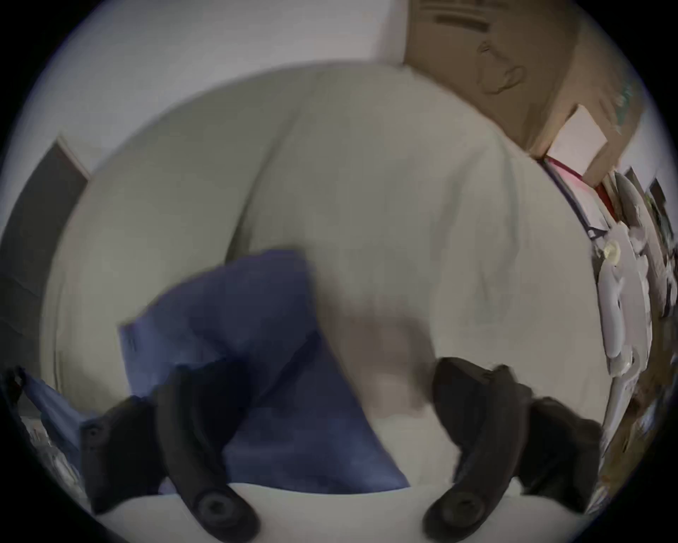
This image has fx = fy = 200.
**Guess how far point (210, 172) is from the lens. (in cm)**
14.6 cm

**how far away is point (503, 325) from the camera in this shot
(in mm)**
97 mm

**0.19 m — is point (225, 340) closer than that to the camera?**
yes

